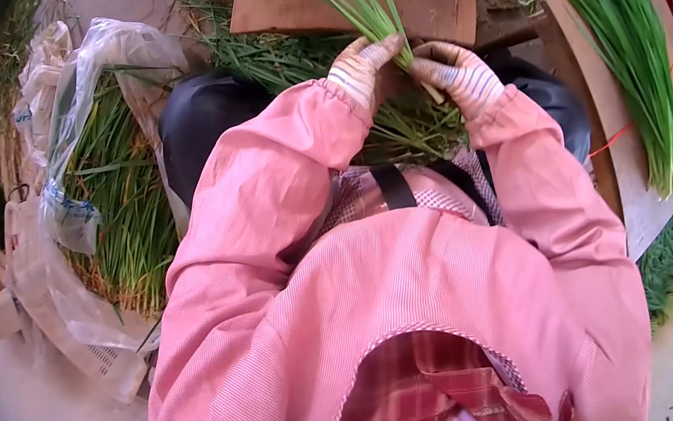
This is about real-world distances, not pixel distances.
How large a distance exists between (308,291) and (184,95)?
9.87 inches

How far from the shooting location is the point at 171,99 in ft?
0.953

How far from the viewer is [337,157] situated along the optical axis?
0.929ft

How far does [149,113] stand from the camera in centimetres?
42.9

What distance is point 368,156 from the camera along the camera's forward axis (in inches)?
20.69

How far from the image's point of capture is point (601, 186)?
418 mm

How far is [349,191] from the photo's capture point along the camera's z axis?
41.1cm

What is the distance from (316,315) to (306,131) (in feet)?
0.562

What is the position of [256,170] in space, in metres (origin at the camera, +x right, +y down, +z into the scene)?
(-0.075, -0.037, 0.269)

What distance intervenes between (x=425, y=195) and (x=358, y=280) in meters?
0.152

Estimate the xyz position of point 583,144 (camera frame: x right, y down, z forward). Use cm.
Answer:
(33.7, -9.0, 29.4)

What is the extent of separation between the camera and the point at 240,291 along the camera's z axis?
22.7 cm

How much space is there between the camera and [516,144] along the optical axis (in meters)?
0.251

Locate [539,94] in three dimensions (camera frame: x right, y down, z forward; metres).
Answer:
(0.272, -0.159, 0.310)

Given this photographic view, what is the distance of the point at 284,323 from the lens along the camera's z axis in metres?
0.155
